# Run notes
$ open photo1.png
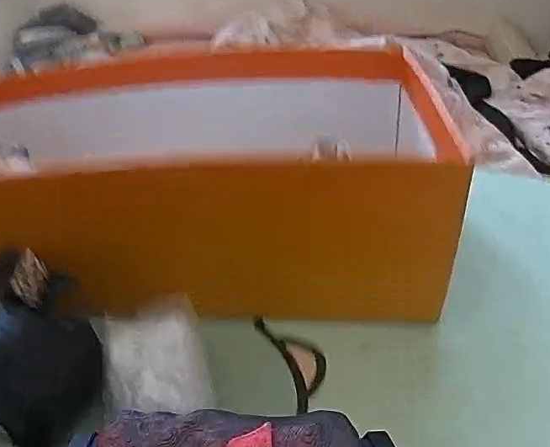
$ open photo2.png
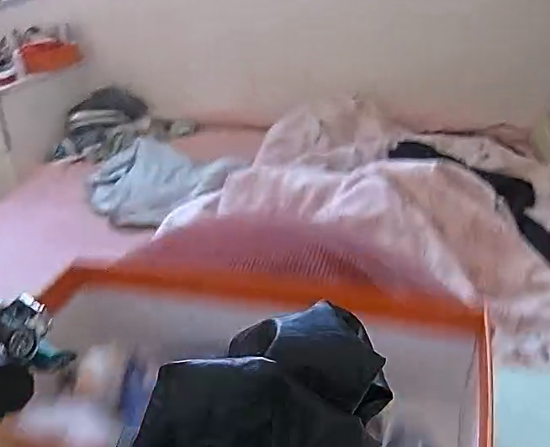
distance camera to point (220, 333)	11 inches
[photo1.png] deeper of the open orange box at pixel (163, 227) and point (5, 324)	The open orange box at pixel (163, 227)
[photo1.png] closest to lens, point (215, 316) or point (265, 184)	Point (265, 184)
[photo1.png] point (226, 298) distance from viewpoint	7 inches
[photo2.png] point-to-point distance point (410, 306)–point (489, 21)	48 inches
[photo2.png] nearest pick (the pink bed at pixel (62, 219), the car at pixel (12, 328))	The car
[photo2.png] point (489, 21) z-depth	47 inches
